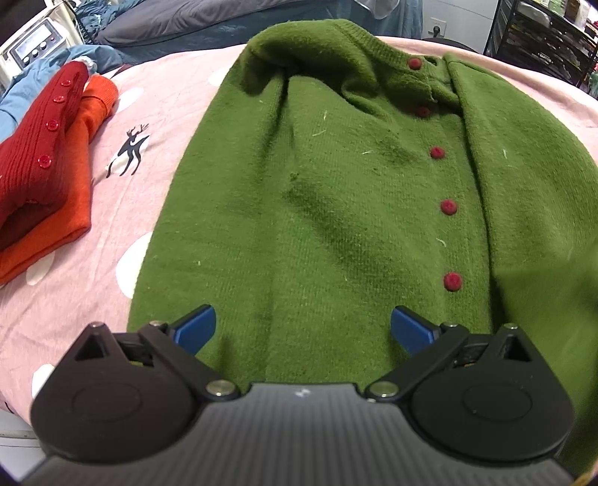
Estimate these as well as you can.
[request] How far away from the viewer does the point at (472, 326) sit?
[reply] 159 millimetres.
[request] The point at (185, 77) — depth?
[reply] 378 millimetres.
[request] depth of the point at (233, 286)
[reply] 199 millimetres.
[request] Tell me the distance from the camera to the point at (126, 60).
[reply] 943 millimetres.
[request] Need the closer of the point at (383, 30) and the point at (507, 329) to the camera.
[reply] The point at (507, 329).
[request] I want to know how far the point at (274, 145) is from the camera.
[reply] 263 millimetres.
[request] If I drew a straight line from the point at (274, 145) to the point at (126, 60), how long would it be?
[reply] 1344 millimetres.
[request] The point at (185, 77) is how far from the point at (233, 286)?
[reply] 386 millimetres.
